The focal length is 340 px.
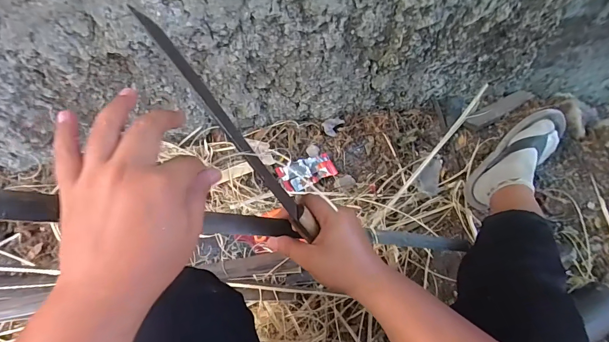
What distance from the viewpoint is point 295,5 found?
23.63 inches

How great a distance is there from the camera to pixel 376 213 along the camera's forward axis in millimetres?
767

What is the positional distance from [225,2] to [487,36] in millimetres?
574

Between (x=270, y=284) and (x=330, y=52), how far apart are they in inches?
18.89

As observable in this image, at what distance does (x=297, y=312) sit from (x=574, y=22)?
2.975 ft

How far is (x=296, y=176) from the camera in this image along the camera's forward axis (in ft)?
2.62

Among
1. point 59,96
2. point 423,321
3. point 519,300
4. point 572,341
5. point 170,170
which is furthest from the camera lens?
point 59,96

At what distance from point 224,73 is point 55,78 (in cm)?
29.0

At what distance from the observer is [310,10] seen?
61.1cm

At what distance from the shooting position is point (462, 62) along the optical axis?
0.82 meters

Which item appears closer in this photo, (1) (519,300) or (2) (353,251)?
(2) (353,251)

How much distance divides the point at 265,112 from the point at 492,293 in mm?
587

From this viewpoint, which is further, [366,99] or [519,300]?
[366,99]

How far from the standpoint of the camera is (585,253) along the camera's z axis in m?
0.78

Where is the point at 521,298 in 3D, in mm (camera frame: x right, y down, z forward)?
(314, 184, 495)

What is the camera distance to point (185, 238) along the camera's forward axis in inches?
9.70

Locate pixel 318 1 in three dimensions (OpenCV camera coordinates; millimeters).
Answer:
(25, -293, 596)

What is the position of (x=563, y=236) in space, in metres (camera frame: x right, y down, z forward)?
(0.612, 0.155, 0.809)

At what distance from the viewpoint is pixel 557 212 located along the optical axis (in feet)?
2.73

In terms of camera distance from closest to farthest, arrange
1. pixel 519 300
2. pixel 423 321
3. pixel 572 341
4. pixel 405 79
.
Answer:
pixel 423 321, pixel 572 341, pixel 519 300, pixel 405 79

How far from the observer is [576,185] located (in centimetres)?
86.2
